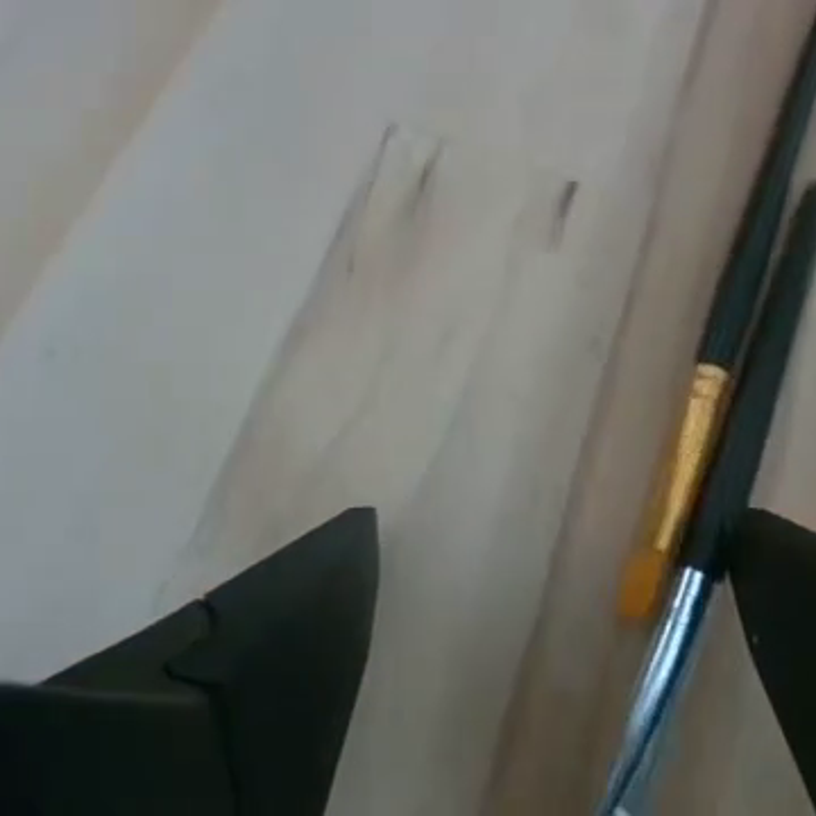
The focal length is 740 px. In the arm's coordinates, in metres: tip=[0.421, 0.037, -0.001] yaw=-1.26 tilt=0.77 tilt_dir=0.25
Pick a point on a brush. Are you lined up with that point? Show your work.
Brush: at (753, 375)
Going straight down, the gripper lands at: (564, 555)
Gap right in the picture ≈ 0.034 m
Gap up in the picture ≈ 0.031 m
Picture right, in the arm's axes = (cos(yaw), sin(yaw)) = (cos(-1.26), sin(-1.26)) = (0.306, -0.952)
Picture up, in the arm's axes = (-sin(yaw), cos(yaw)) = (0.952, 0.306)
Move = gap right × picture right + gap up × picture up = 0.034 × (0.306, -0.952) + 0.031 × (0.952, 0.306) = (0.040, -0.023) m
Goal = tip + move = (0.421, 0.037) + (0.040, -0.023) = (0.461, 0.014) m
Length of the move = √(0.040² + (-0.023)²) = 0.046 m
Lined up (within 0.02 m)? 0.046 ≥ 0.02, so no
